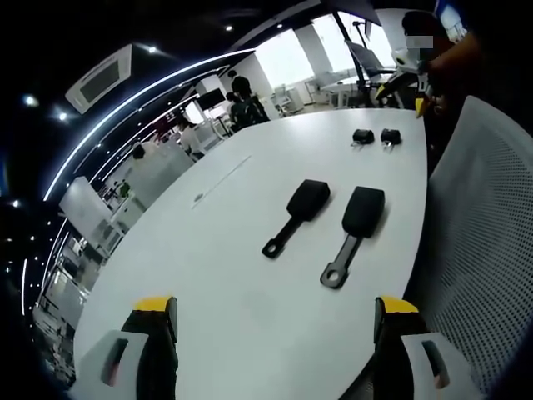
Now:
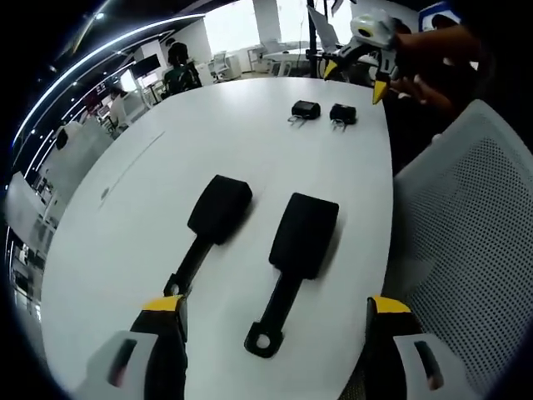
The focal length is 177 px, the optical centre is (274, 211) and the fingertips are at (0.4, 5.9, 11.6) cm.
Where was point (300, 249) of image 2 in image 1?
[360, 216]
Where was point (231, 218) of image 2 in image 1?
[316, 205]
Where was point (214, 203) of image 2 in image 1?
[305, 194]
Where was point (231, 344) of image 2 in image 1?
[310, 281]
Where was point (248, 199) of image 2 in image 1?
[327, 194]
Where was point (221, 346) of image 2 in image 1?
[303, 282]
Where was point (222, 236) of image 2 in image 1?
[310, 216]
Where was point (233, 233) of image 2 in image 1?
[317, 215]
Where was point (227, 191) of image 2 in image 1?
[314, 187]
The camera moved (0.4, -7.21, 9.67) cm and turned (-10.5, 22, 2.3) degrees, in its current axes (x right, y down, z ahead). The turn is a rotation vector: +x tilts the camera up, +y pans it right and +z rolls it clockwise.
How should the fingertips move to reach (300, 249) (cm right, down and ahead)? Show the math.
Match in image 1: (360, 216)
Lens distortion: small
Without the rotation = (360, 216) rotated by (10.5, -22, -2.3) degrees = (286, 182)
Disparity in y = 182 - 249 = -67 px
Pixels from centre = 182 - 211 = -29 px
Depth = (focal length · move down - pixels from centre · move ahead) / disparity = (177 · (-7.21) - (-29) · 9.67) / (-67) = (-1276.17 - (-280.43)) / (-67) = -995.74 / (-67) = 14.9 cm
Right of the camera = (x - centre x) · depth / focal length = (300 - 274) · 14.9 / 177 = 2.2 cm
Down from the camera = (y - centre y) · depth / focal length = (249 - 211) · 14.9 / 177 = 3.2 cm
Offset = (right, down, depth) - fingertips = (2.2, 3.2, 14.9) - (0.4, 5.9, 11.6) = (1.8, -2.7, 3.3) cm
Would the fingertips close on that exact spot? no
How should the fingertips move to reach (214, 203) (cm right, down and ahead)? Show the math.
Match in image 1: (305, 194)
Lens distortion: small
Without the rotation = (305, 194) rotated by (10.5, -22, -2.3) degrees = (234, 160)
Disparity in y = 160 - 203 = -43 px
Pixels from centre = 160 - 211 = -51 px
Depth = (focal length · move down - pixels from centre · move ahead) / disparity = (177 · (-7.21) - (-51) · 9.67) / (-43) = (-1276.17 - (-493.17)) / (-43) = -783 / (-43) = 18.2 cm
Right of the camera ≈ -6.5 cm
Down from the camera ≈ -0.8 cm
Offset = (right, down, depth) - fingertips = (-6.5, -0.8, 18.2) - (0.4, 5.9, 11.6) = (-6.9, -6.7, 6.6) cm
Would the fingertips close on that exact spot? no
